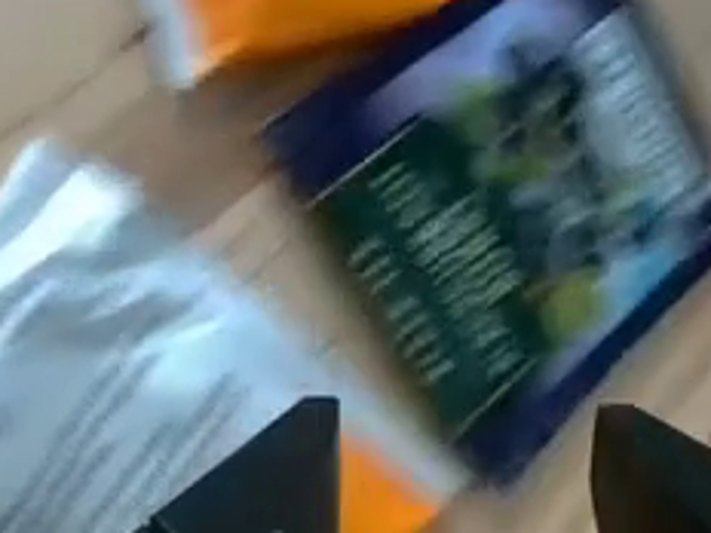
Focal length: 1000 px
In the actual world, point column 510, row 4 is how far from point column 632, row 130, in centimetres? 3.1 cm
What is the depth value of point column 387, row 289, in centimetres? 14.1 cm
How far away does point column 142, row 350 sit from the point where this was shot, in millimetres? 126 mm
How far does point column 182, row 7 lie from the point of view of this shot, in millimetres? 130 mm
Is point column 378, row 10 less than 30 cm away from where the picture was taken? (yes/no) Yes
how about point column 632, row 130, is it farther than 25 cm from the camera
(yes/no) No
